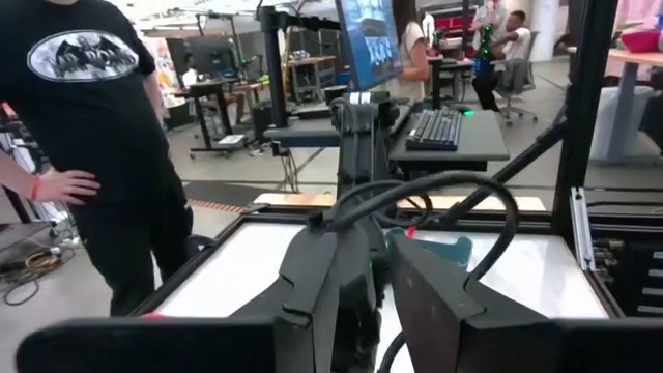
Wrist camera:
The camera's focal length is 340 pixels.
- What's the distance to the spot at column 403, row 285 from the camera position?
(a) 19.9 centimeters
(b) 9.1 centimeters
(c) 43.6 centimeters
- (b) 9.1 centimeters
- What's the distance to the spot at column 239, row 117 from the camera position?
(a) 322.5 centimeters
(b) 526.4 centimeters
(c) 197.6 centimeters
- (b) 526.4 centimeters
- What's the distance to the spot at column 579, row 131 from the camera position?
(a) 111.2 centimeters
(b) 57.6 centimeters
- (b) 57.6 centimeters
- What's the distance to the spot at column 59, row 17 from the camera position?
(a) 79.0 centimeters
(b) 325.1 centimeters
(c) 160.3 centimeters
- (a) 79.0 centimeters
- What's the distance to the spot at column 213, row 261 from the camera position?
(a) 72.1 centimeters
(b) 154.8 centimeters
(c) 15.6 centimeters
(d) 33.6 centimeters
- (a) 72.1 centimeters
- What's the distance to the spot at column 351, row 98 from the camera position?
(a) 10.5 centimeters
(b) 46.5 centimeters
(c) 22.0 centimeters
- (b) 46.5 centimeters
